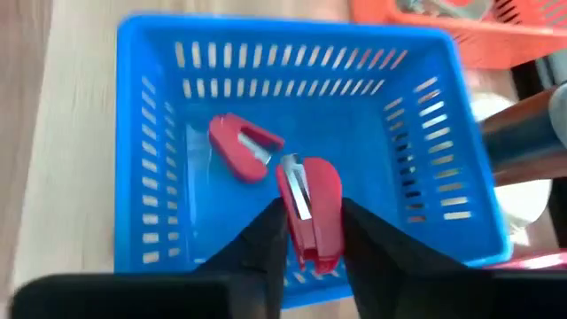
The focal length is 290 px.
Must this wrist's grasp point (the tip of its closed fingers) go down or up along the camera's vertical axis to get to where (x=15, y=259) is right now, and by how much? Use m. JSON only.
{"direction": "down", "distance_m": 0.027}

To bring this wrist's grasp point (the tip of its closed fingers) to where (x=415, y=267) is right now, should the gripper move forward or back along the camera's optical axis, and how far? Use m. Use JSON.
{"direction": "back", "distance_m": 0.051}

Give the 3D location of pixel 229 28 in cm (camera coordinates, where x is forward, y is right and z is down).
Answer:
(11.8, -2.5, -5.4)

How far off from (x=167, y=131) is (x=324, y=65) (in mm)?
85

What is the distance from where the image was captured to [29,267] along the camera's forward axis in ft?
0.425

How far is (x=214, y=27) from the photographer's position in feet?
0.381

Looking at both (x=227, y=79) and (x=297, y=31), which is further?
(x=227, y=79)

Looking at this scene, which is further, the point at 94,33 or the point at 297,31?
the point at 94,33

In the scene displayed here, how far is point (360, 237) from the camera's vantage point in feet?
0.260

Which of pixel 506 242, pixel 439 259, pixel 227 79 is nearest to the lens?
pixel 439 259

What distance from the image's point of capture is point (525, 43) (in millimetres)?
171

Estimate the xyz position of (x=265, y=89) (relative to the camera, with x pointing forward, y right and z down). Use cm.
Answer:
(16.0, -1.3, -4.0)

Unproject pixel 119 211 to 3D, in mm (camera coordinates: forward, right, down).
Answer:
(92, -55, 17)

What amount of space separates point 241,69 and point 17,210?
0.412 ft

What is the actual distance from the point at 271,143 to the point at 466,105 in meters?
0.096

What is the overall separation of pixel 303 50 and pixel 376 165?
0.272 ft

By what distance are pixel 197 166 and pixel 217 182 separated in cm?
1.4

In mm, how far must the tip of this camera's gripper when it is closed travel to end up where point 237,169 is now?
50

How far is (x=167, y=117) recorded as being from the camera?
0.137m

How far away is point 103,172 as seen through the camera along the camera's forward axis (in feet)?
0.478

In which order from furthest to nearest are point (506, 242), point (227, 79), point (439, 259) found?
1. point (227, 79)
2. point (506, 242)
3. point (439, 259)

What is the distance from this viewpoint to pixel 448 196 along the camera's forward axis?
140 millimetres

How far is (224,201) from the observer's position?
152 mm

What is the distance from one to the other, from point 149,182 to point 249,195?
0.054m

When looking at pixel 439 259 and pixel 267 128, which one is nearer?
pixel 439 259

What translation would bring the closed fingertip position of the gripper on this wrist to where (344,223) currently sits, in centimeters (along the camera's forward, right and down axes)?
(-1.6, 0.7, 0.2)

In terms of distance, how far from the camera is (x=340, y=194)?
0.103 metres
